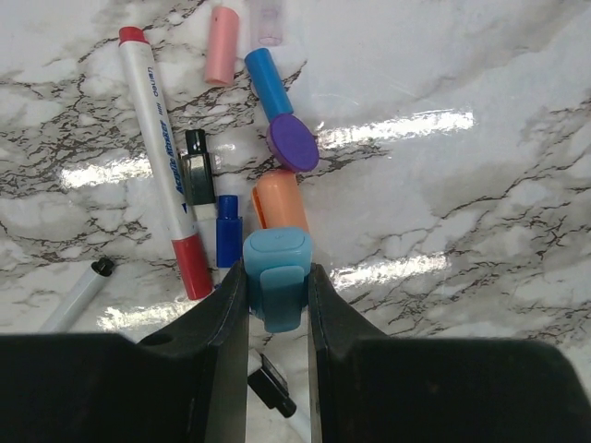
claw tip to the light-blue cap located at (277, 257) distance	25 millimeters
